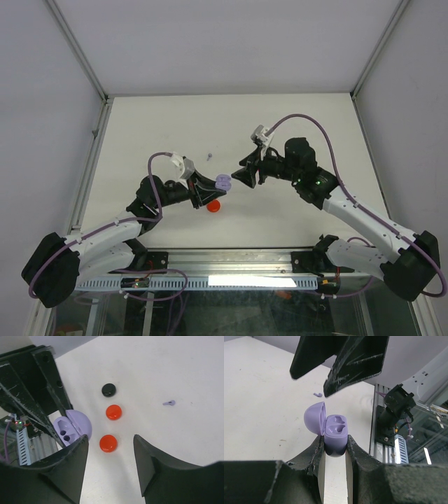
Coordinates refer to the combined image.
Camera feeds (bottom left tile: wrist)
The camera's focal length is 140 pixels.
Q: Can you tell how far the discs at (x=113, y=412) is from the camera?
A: Roughly 16.0 in
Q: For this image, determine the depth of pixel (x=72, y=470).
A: Roughly 3.6 in
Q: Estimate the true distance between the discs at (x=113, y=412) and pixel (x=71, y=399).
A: Roughly 6.9 in
